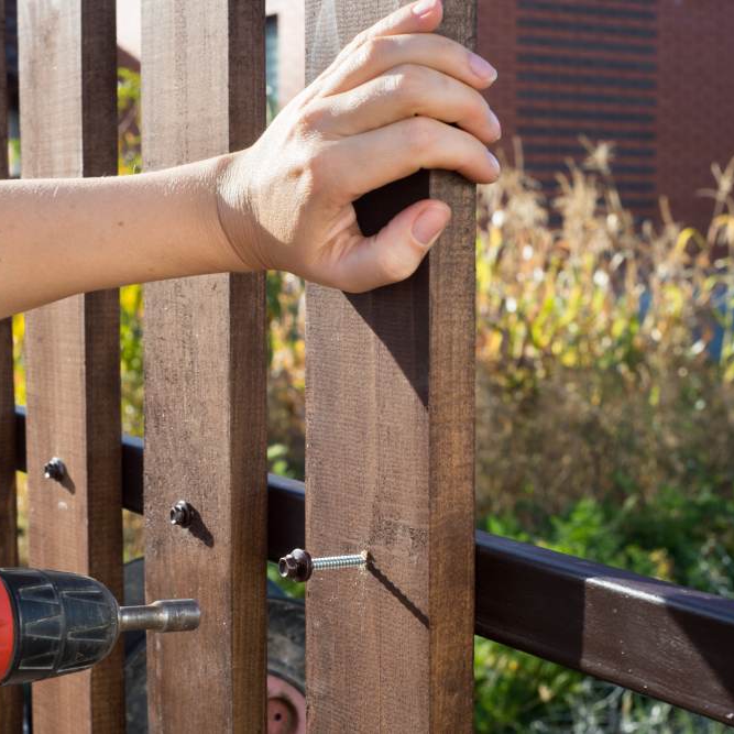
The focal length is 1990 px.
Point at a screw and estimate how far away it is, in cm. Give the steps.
Location: (309, 566)
Edge pixels: (278, 567), (367, 558)
Size in the image = sqrt((367 - 278)**2 + (567 - 558)**2) = 89 px
Physical size ~ 4.3 cm
Depth = focal length * physical size / size in the image = 1990 * 4.3 / 89 = 96.1 cm
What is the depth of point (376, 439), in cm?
95.7
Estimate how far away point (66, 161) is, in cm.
121.4
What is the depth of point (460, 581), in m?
0.954
